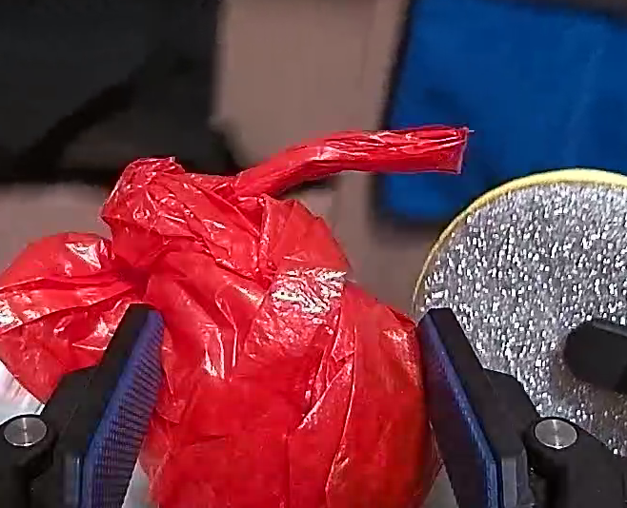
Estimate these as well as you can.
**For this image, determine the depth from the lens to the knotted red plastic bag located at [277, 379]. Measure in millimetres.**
around 108 mm

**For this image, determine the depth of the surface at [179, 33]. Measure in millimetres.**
around 309 mm

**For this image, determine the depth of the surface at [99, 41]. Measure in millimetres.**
around 300 mm

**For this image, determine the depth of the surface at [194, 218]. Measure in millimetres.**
around 123 mm

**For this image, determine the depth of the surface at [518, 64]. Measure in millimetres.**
around 352 mm

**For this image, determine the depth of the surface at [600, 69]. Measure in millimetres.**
around 369 mm

